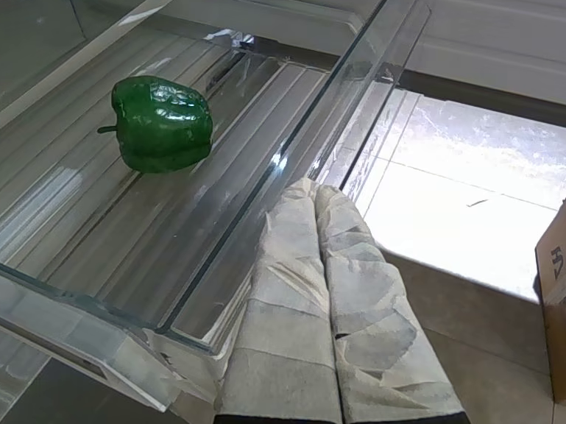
(1) the glossy green bell pepper at pixel (162, 124), width
A rough figure will do. Tell me briefly.
Solution: 8 cm
